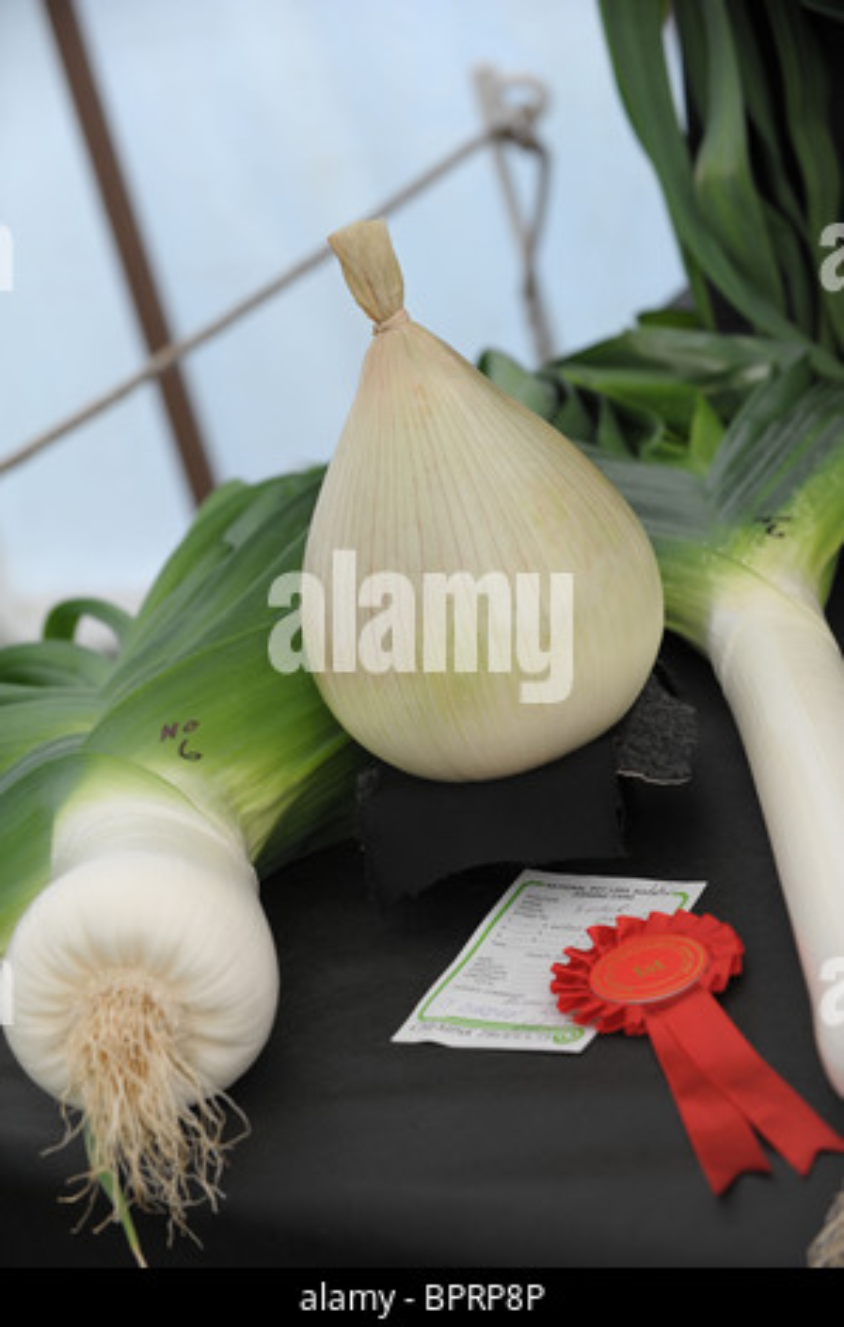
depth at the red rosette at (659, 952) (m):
1.46
